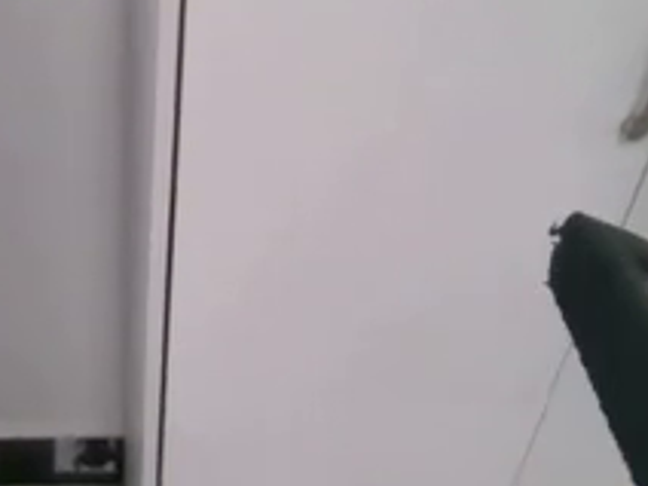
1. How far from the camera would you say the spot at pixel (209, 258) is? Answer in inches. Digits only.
18.9
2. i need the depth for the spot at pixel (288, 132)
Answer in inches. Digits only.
17.6
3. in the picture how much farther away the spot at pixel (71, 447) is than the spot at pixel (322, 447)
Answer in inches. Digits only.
13.1
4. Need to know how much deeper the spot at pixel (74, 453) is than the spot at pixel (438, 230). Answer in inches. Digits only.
16.7
